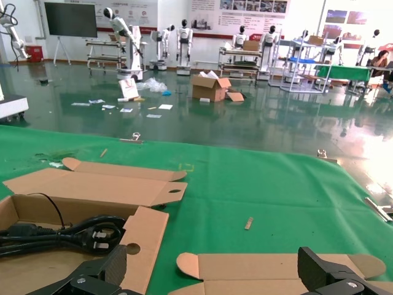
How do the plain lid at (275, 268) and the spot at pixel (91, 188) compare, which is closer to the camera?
The plain lid at (275, 268).

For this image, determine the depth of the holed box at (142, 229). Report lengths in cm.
33.8 cm.

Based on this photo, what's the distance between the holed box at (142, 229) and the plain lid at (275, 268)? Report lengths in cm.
20.3 cm.

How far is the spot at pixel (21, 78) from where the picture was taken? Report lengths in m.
4.570 m.

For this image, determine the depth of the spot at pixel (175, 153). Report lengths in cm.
69.7 cm.

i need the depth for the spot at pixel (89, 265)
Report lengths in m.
0.121 m.

